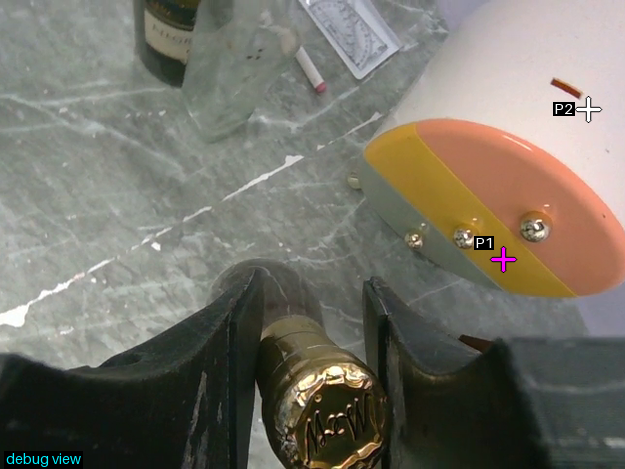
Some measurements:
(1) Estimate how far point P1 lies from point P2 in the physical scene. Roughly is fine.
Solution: About 6 inches.
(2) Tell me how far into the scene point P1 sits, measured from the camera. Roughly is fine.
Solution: About 15 inches.
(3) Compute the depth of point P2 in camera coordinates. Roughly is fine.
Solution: About 11 inches.
